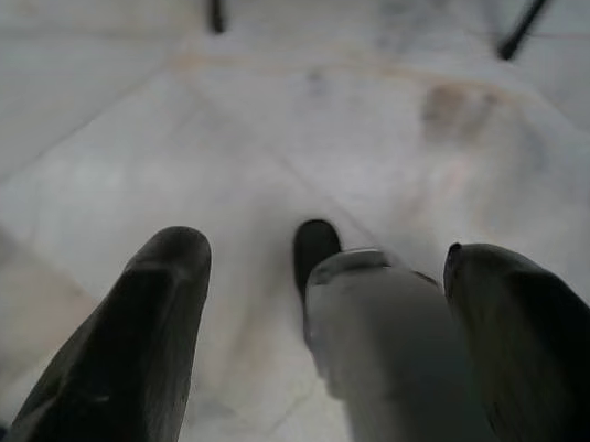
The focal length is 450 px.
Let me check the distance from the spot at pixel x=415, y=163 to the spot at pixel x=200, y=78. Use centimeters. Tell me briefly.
distance from the spot at pixel x=415, y=163 to the spot at pixel x=200, y=78 is roughly 34.2 cm
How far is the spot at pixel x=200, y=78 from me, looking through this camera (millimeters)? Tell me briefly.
Seen from the camera, the spot at pixel x=200, y=78 lies at a depth of 647 mm.
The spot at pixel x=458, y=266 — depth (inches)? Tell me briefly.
Measured from the camera, the spot at pixel x=458, y=266 is 3.9 in away.
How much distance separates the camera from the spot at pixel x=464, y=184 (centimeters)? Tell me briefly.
Along the camera's viewing axis, the spot at pixel x=464, y=184 is 67.7 cm out.
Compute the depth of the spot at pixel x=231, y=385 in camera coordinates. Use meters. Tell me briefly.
The camera is separated from the spot at pixel x=231, y=385 by 0.645 m.
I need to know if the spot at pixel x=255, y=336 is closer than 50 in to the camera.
Yes
